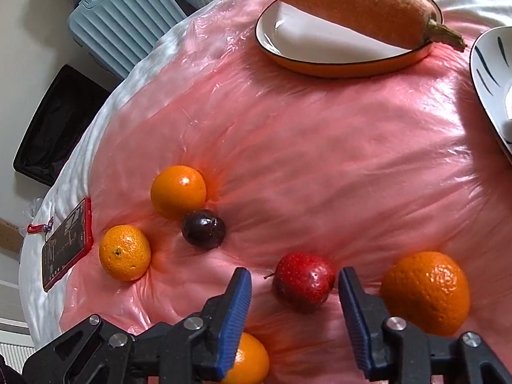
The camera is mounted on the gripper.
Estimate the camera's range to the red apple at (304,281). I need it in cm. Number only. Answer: 11.4
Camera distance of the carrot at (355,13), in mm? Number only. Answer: 157
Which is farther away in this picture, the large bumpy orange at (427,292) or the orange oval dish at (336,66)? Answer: orange oval dish
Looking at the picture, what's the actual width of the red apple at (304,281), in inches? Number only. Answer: 1.1
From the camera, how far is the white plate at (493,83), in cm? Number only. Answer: 12.8
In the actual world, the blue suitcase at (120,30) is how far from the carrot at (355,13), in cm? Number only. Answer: 123.8
